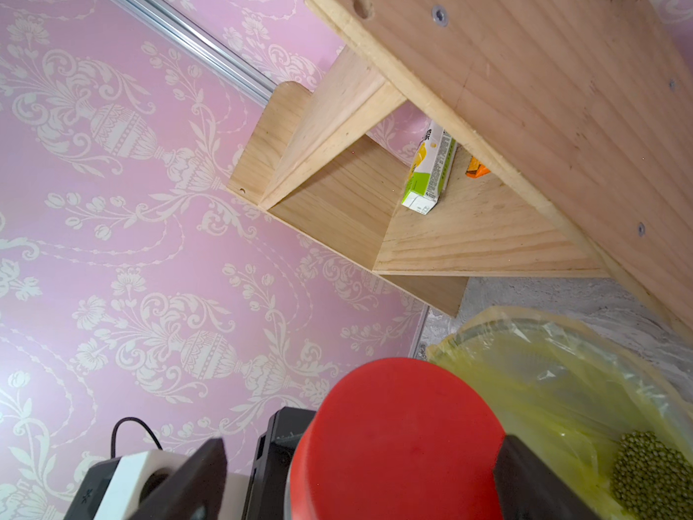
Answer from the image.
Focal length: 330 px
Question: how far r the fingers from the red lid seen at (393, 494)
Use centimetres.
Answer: 1.3 cm

